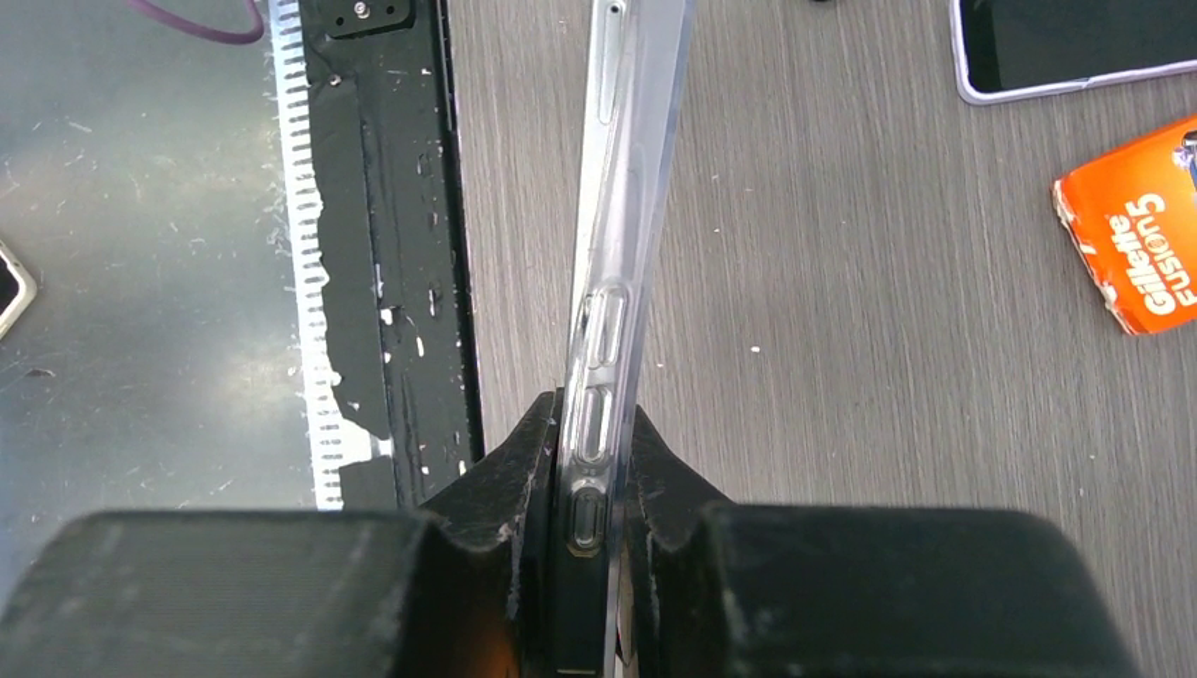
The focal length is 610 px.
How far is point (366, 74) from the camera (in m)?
0.441
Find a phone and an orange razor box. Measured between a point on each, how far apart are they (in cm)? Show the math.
Phone: pixel (1036, 48), depth ≈ 35.1 cm
Orange razor box: pixel (1128, 197), depth ≈ 33.4 cm
Offset across the image ≈ 9.8 cm
Depth offset = 35.1 - 33.4 = 1.7 cm
Distance = √(offset across the image² + depth offset²) = √(9.8² + 1.7²) = 9.9 cm
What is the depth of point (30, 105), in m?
0.500
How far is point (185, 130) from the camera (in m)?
0.471
